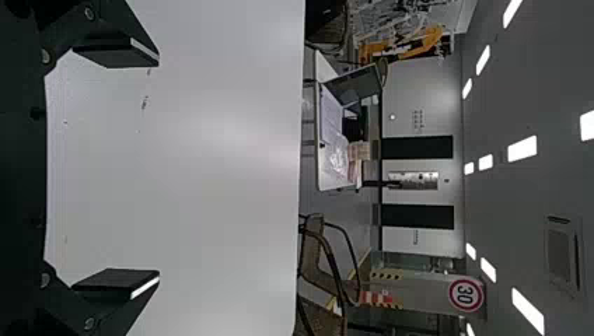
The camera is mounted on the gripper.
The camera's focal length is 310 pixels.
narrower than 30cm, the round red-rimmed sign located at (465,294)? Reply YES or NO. NO
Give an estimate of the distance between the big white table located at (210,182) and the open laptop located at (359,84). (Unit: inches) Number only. 43.1
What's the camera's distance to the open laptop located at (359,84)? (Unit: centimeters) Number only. 136.6
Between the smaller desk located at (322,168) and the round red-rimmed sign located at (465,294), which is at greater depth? round red-rimmed sign
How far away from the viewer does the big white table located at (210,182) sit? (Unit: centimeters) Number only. 41.7
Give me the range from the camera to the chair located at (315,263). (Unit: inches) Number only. 82.5
